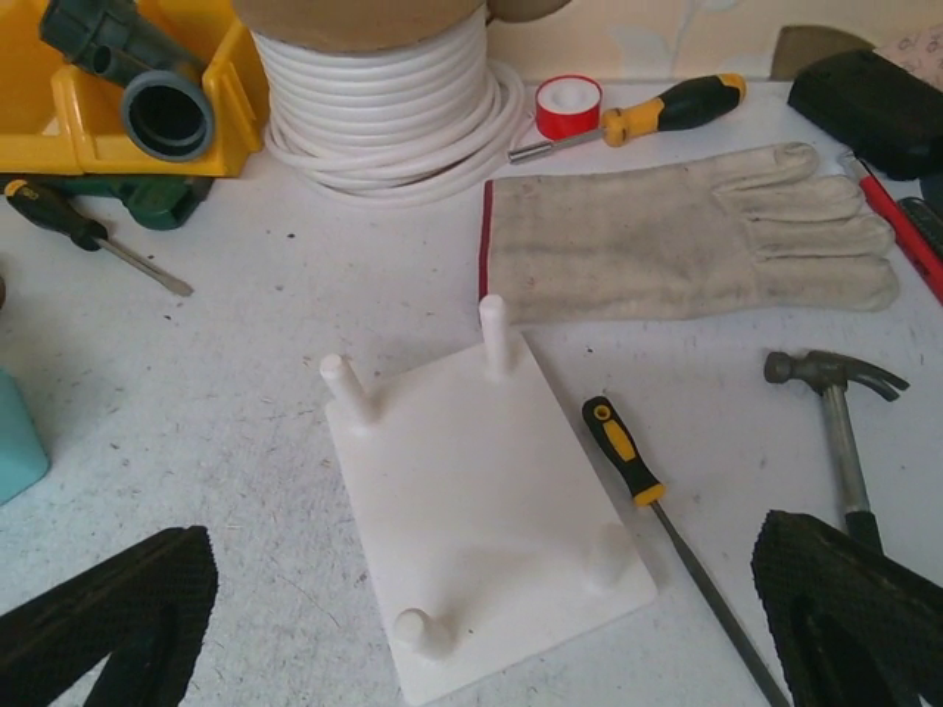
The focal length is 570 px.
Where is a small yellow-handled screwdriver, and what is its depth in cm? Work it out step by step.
Location: (696, 102)
Opposite edges: (513, 163), (746, 85)
Apparent size = √((746 - 513)² + (163 - 85)²) = 246 px
Physical size ≈ 18.1 cm
Depth = focal length × physical size / apparent size = 570 × 18.1 / 246 = 41.9 cm
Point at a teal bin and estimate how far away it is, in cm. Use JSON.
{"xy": [24, 463], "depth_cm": 31.7}
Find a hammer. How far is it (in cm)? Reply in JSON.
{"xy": [827, 371], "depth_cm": 30.0}
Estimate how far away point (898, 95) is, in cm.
38.6
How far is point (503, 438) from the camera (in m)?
0.306
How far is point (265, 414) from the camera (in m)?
0.336
